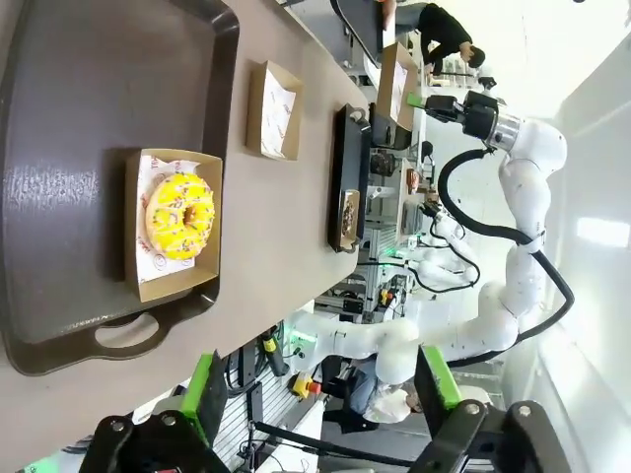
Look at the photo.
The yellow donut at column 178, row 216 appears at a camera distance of 0.4 m.
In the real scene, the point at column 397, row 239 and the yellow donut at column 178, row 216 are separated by 2.5 m, point to point.
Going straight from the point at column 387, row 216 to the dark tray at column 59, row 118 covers 2.6 m.
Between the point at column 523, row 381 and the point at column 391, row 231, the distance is 3.1 m.
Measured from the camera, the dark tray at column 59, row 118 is 0.2 m away.
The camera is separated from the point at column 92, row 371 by 0.3 m.
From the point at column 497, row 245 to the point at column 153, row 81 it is 4.6 m.
